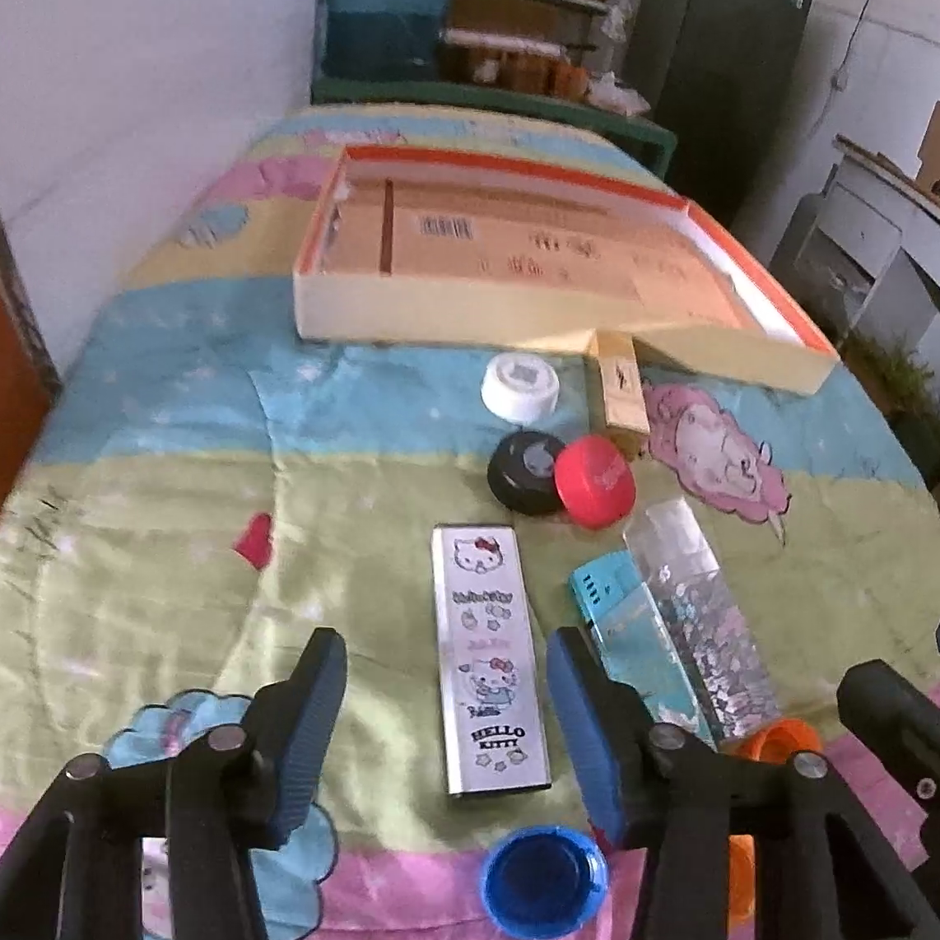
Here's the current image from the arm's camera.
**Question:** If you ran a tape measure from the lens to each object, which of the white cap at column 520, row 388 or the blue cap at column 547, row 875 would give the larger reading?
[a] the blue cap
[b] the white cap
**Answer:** b

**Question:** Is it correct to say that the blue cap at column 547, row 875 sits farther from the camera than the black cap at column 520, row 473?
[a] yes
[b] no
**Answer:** b

